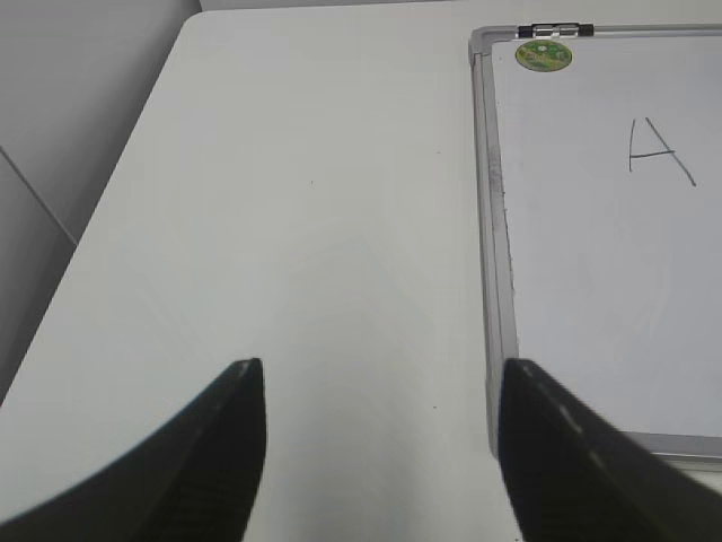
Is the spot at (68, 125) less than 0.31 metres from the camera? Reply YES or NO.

NO

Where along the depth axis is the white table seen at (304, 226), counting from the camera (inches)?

~17.5 inches

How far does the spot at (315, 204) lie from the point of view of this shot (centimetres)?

~45.8 centimetres

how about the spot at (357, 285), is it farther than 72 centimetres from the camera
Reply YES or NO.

NO

